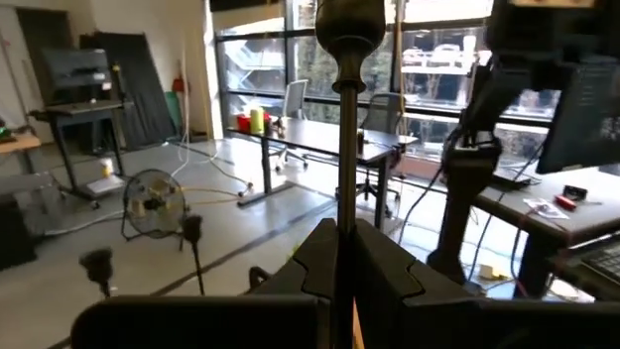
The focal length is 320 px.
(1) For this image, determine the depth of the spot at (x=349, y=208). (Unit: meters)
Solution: The spot at (x=349, y=208) lies at roughly 0.10 m from the camera.
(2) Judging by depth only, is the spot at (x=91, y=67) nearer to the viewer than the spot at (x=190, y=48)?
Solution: Yes.
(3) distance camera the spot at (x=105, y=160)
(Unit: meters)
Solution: The spot at (x=105, y=160) sits 3.65 m from the camera.
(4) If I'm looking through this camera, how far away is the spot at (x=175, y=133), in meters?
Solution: The range from the camera to the spot at (x=175, y=133) is 5.55 m.
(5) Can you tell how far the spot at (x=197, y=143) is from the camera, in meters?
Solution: The spot at (x=197, y=143) has a depth from the camera of 5.65 m.
